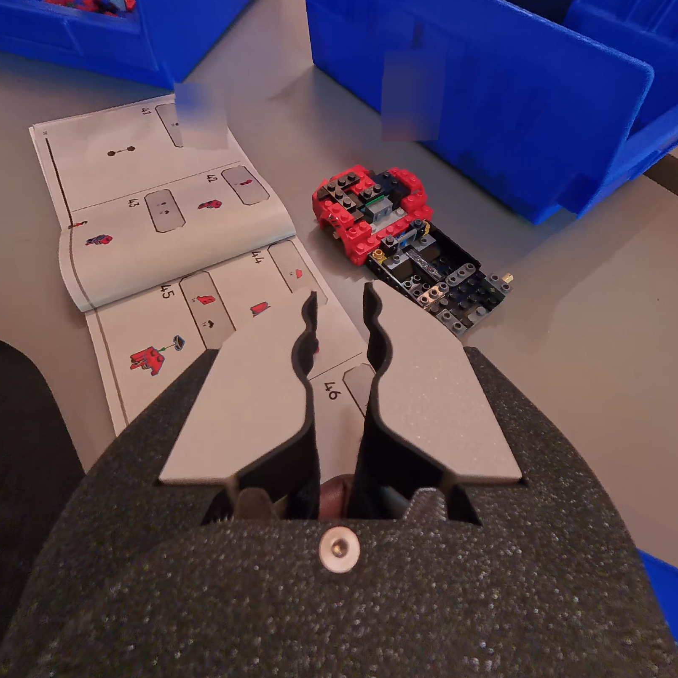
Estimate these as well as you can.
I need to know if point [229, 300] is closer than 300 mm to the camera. Yes.
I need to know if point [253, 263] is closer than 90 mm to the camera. No.
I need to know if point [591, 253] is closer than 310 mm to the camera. Yes.
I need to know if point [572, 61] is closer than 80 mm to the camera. No.
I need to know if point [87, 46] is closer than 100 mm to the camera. No.
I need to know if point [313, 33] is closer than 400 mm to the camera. Yes.
